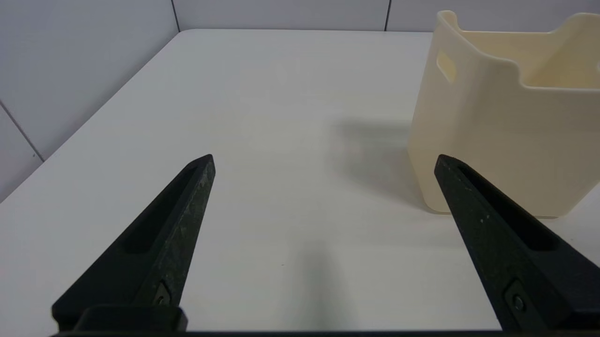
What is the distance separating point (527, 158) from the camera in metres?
0.21

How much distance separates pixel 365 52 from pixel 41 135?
0.46 metres

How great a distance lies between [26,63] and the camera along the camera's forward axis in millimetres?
292

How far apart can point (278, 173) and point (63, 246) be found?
18.1 centimetres

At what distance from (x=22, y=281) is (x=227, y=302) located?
14.4 cm

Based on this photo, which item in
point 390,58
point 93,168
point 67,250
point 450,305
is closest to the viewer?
point 450,305

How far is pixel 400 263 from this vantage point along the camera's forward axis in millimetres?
222

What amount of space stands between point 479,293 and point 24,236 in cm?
34.3

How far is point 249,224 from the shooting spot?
0.25 m

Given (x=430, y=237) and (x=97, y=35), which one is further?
(x=97, y=35)

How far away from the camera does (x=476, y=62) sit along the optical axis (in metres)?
0.17

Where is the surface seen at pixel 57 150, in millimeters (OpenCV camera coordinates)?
(-257, -21, 317)

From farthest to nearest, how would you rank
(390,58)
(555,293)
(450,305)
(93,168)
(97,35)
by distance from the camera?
(390,58) → (97,35) → (93,168) → (450,305) → (555,293)

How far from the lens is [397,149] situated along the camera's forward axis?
319mm

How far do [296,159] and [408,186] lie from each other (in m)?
0.11

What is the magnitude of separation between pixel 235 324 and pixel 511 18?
0.69 metres

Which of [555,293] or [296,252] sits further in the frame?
[296,252]

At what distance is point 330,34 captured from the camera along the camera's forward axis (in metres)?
0.57

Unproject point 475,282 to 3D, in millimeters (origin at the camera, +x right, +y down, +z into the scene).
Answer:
(123, 79, 210)

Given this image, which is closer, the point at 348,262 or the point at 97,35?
the point at 348,262

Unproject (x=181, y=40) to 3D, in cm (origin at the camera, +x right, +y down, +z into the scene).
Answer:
(-22.1, -24.4, 56.0)

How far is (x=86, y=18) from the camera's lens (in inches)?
14.44

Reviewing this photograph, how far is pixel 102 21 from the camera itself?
394mm
